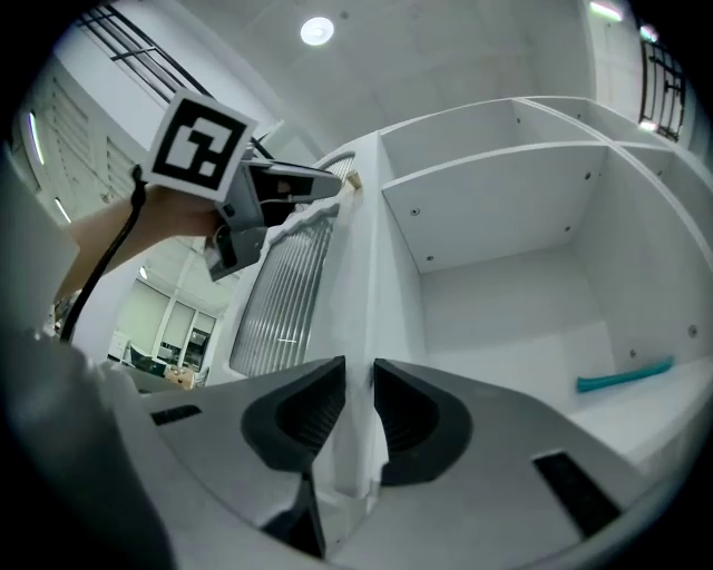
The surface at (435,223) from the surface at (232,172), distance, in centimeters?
27.7cm
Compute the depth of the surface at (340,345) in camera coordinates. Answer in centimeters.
12.5cm
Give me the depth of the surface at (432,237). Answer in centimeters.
28.9cm
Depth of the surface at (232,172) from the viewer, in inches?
3.7in
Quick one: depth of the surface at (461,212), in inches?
9.2in
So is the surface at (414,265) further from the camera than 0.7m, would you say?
No
